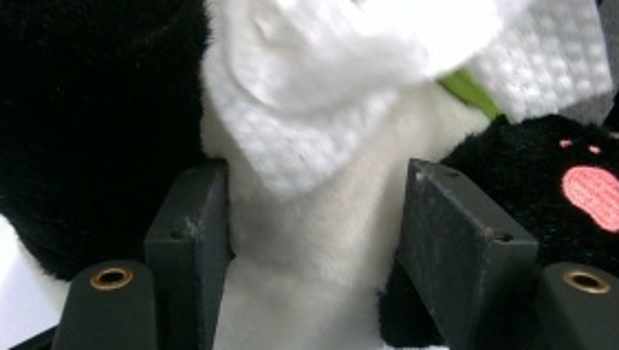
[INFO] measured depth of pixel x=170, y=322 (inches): 3
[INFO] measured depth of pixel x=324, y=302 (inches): 5
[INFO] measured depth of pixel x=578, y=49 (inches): 4
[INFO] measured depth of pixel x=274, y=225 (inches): 4
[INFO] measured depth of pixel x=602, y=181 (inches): 4
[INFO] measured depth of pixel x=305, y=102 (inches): 3
